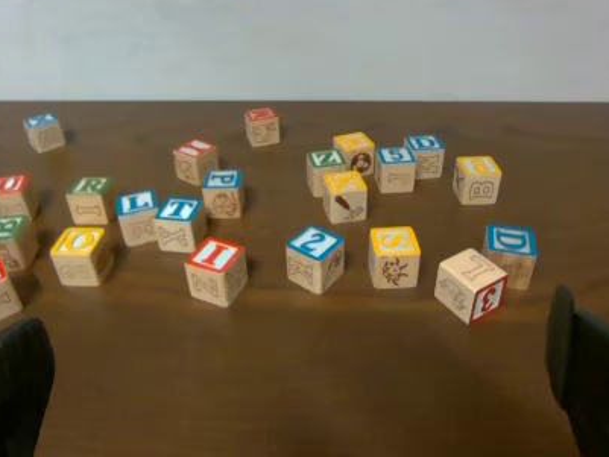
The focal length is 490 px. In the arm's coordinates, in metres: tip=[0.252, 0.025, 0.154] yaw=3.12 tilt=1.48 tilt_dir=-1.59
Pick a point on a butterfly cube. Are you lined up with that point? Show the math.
Butterfly cube: at (316, 246)
Spot straight below the gripper: below the picture
Gap right in the picture ≈ 0.005 m
Gap up in the picture ≈ 0.199 m
Picture right, in the arm's axes = (cos(yaw), sin(yaw)) = (cos(3.12), sin(3.12)) = (-1.000, 0.022)
Picture up, in the arm's axes = (-sin(yaw), cos(yaw)) = (-0.022, -1.000)
Move = gap right · picture right + gap up · picture up = 0.005 · (-1.000, 0.022) + 0.199 · (-0.022, -1.000) = (-0.009, -0.199) m
New position = tip + move = (0.252, 0.025) + (-0.009, -0.199) = (0.243, -0.174) m
Length of the move = √((-0.009)² + (-0.199)²) = 0.199 m
Lined up (within 0.02 m)? 0.199 ≥ 0.02, so no
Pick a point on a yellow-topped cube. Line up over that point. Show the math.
Yellow-topped cube: at (394, 246)
Spot straight below the gripper: below the picture
Gap right in the picture ≈ 0.057 m
Gap up in the picture ≈ 0.198 m
Picture right, in the arm's axes = (cos(yaw), sin(yaw)) = (cos(3.12), sin(3.12)) = (-1.000, 0.022)
Picture up, in the arm's axes = (-sin(yaw), cos(yaw)) = (-0.022, -1.000)
Move = gap right · picture right + gap up · picture up = 0.057 · (-1.000, 0.022) + 0.198 · (-0.022, -1.000) = (-0.061, -0.197) m
New position = tip + move = (0.252, 0.025) + (-0.061, -0.197) = (0.191, -0.172) m
Length of the move = √((-0.061)² + (-0.197)²) = 0.206 m
Already lined up (within 0.02 m)? 0.206 ≥ 0.02, so no
